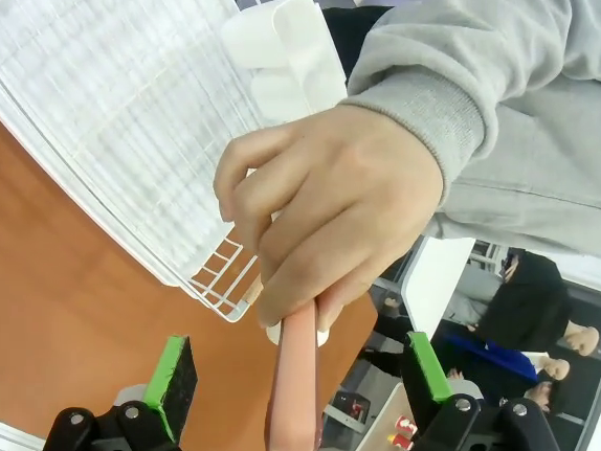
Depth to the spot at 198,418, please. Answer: 58.9 cm
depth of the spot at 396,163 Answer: 18.7 cm
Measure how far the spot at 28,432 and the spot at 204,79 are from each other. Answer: 51.8 cm
